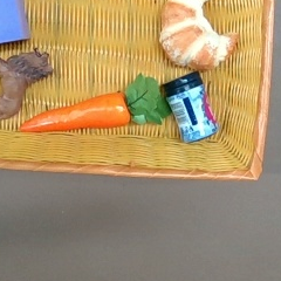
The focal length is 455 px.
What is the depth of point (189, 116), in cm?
54.3
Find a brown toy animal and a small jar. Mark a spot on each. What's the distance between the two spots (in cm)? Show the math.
Brown toy animal: pixel (12, 79), depth ≈ 55.1 cm
Small jar: pixel (190, 105), depth ≈ 54.0 cm
Difference across the image ≈ 21.8 cm
Depth difference = 55.1 − 54.0 = 1.1 cm
Distance = √(difference across the image² + depth difference²) = √(21.8² + 1.1²) = 21.8 cm
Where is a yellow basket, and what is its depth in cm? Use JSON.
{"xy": [246, 24], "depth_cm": 53.5}
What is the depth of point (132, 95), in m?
0.546
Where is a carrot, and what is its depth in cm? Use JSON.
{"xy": [78, 114], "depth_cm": 55.9}
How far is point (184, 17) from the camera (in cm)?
52.6
